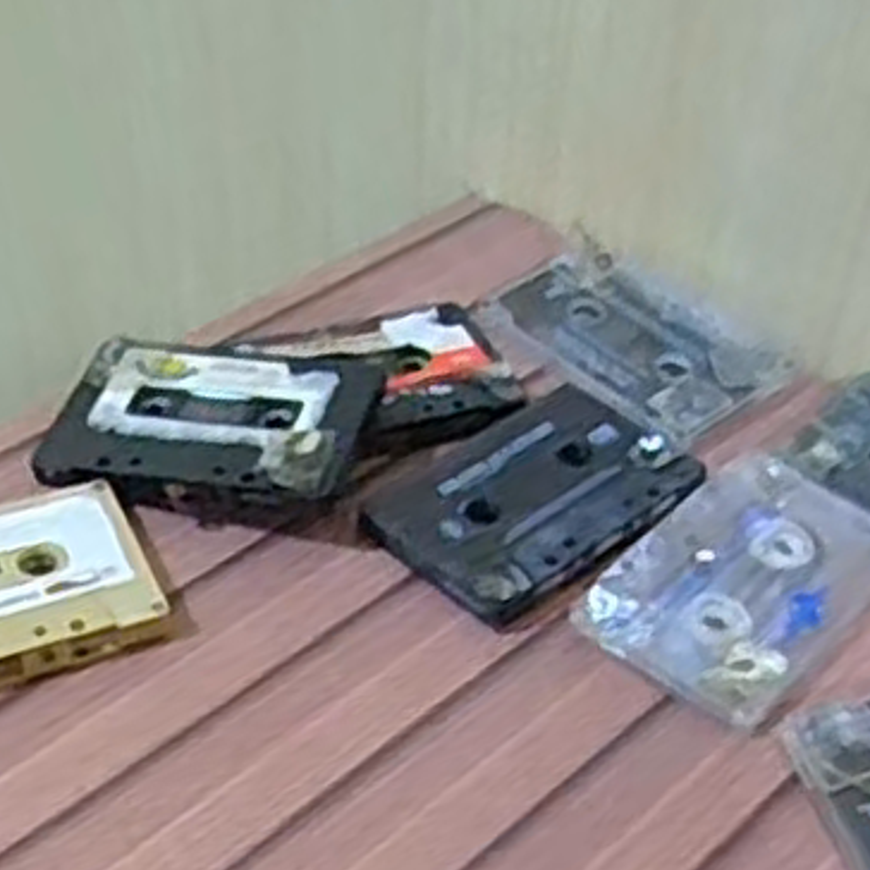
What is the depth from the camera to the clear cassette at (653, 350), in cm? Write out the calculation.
Opposite edges: (477, 311), (791, 379)
Physical span across the view ≈ 11.5 cm
Span in pixels = √((791 − 477)² + (379 − 311)²) = 321 px
Focal length ≈ 1500 px
Depth = focal length × physical span ÷ span in pixels = 1500 × 11.5 ÷ 321 = 53.7 cm
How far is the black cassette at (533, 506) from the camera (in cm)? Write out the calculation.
Opposite edges: (360, 522), (705, 465)
Physical span across the view ≈ 11.1 cm
Span in pixels = √((705 − 360)² + (522 − 465)²) = 350 px
Depth = focal length × physical span ÷ span in pixels = 1500 × 11.1 ÷ 350 = 47.6 cm
